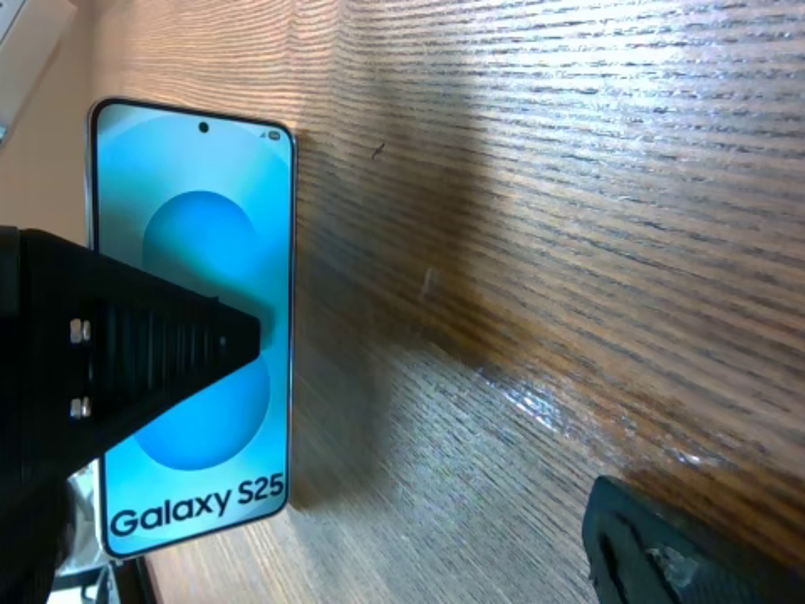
How far ahead of the fingertips is the phone, measured along the gripper's pointing direction? Answer: 9.5cm.
I need to center on the phone. Shift left or right? Answer: Left.
Estimate the vertical offset, in the gripper's frame, from the end-effector axis to the phone. Answer: Up: 3.9cm.
